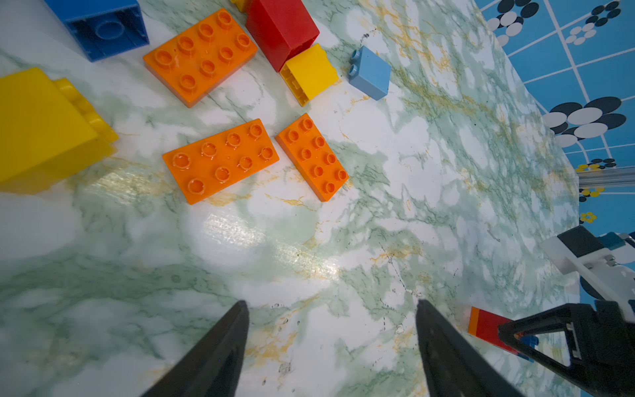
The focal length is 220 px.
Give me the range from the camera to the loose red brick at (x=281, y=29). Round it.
15 cm
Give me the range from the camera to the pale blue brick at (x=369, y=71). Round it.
22 cm
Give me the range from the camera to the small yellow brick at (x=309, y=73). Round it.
18 cm
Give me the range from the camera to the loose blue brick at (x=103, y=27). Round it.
12 cm
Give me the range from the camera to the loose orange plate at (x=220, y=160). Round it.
15 cm
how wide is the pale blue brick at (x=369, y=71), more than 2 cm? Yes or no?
Yes
